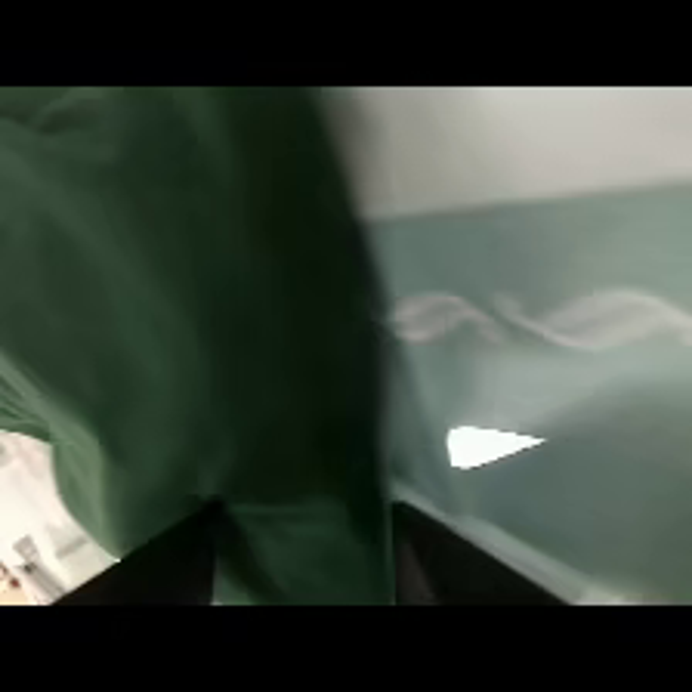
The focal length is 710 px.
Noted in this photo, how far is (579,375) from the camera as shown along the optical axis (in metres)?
0.127

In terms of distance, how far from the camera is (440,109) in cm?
12.1

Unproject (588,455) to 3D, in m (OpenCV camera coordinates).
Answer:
(0.055, 0.014, 0.135)

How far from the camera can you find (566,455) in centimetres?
13.9

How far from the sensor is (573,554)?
5.89 inches

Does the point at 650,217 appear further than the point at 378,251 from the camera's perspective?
No

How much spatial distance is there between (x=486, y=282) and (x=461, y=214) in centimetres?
1.3

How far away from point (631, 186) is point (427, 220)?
0.039m

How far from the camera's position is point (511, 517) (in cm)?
15.9

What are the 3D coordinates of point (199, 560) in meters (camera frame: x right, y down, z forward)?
(-0.024, 0.042, 0.168)

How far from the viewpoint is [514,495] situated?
15.5cm

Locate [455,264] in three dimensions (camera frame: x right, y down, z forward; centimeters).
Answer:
(3.0, -2.3, 13.6)

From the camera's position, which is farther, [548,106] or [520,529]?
[520,529]

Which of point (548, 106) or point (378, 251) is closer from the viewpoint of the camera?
point (548, 106)

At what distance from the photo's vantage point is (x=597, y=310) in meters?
0.118

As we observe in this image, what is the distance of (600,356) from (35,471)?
469 mm

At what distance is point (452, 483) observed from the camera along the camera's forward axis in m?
0.169

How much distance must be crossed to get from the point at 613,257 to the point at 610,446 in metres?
0.037

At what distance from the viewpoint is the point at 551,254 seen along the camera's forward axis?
0.120 metres

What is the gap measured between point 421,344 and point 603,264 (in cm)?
4.7

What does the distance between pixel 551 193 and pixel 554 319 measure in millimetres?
23
